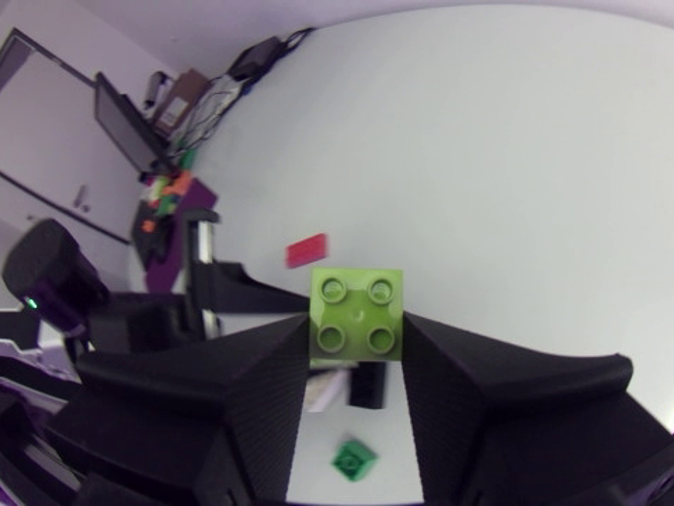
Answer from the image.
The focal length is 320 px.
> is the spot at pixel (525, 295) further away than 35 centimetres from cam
No
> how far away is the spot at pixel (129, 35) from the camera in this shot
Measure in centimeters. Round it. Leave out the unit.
152
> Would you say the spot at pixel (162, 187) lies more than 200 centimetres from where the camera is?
No
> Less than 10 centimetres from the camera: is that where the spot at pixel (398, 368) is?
No
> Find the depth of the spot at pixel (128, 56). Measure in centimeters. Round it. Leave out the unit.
164
